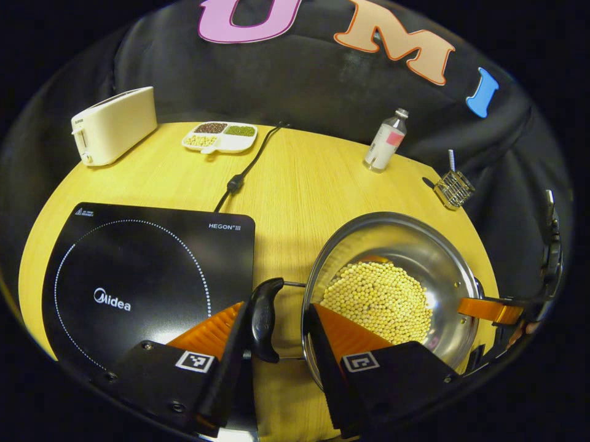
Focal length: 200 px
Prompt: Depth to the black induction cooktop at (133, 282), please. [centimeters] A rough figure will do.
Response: 12

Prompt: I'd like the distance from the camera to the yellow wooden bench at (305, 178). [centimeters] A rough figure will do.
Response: 35

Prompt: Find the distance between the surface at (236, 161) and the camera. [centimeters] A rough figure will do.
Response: 35

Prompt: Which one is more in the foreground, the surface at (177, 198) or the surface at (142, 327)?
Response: surface at (142, 327)

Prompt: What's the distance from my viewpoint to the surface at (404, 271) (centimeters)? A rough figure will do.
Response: 22

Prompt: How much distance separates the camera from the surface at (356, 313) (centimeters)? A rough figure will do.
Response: 18

